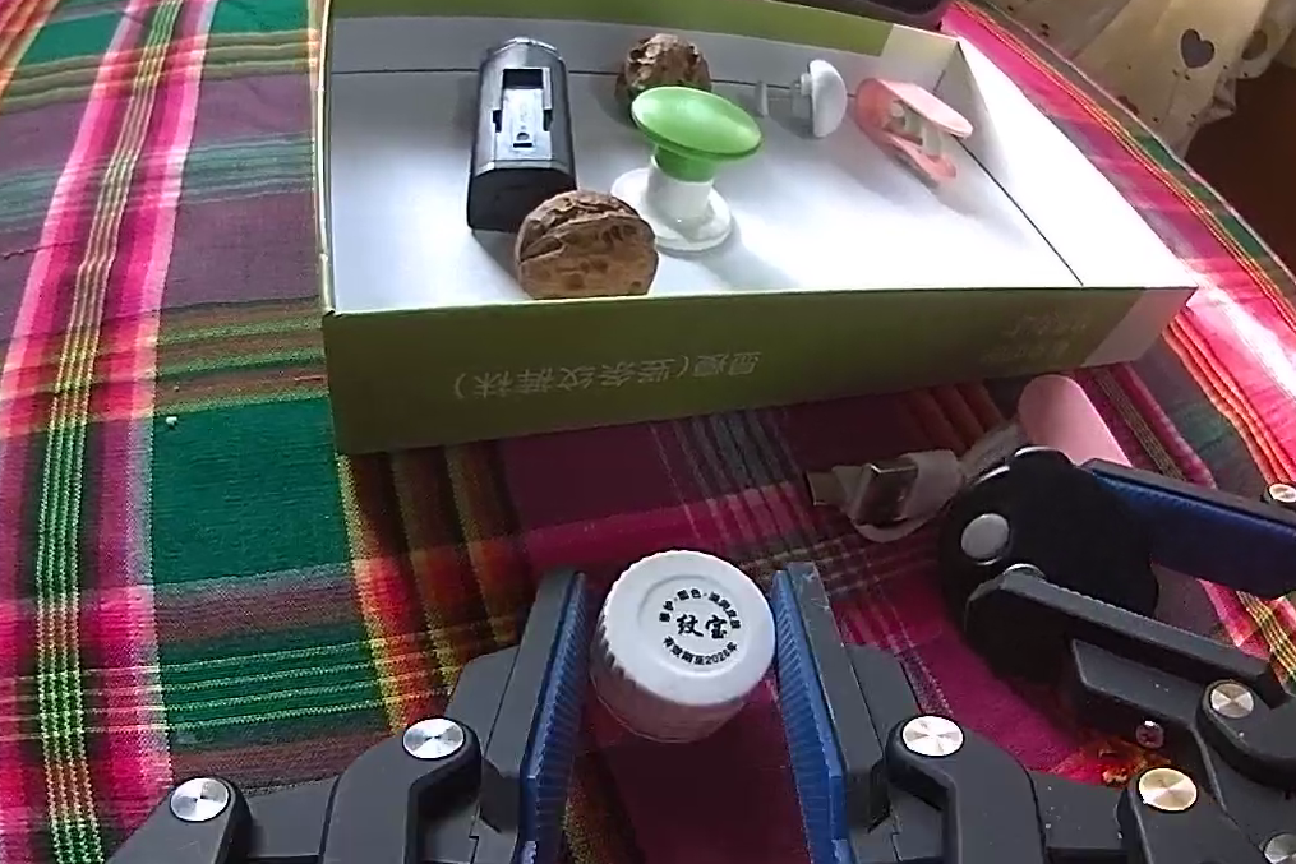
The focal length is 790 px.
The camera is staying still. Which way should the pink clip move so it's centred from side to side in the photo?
Left
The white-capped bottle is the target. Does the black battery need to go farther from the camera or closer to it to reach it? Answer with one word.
Closer
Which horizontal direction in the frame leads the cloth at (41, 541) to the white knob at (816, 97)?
Right
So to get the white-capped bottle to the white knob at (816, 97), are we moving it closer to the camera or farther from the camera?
Farther
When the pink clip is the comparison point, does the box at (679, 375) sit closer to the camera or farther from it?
Closer
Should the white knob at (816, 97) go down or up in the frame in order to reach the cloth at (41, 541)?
Down
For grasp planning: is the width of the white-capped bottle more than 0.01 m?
Yes
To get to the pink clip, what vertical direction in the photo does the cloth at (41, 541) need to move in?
Up
